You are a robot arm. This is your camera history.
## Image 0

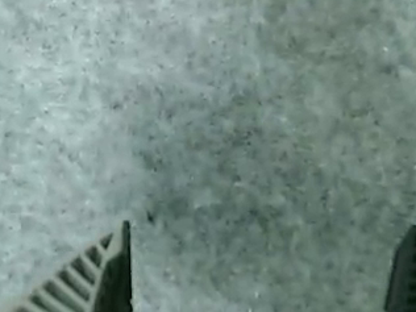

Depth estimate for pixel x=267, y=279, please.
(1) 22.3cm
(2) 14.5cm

2

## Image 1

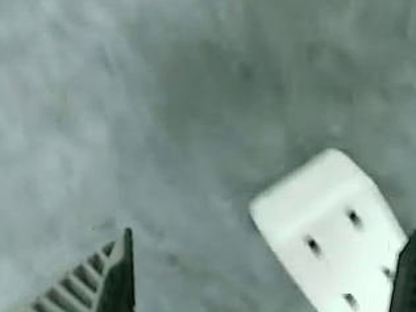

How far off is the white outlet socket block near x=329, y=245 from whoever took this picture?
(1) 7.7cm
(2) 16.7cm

2

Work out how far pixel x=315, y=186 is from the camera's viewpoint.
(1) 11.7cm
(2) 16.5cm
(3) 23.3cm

2

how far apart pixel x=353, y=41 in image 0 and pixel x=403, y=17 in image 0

1.2cm

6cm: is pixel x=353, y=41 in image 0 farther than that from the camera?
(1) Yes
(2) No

1

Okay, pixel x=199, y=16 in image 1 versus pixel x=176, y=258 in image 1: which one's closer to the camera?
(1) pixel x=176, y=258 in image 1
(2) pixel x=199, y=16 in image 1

2

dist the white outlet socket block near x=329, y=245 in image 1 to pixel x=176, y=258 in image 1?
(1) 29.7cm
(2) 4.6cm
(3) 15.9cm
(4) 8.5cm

2

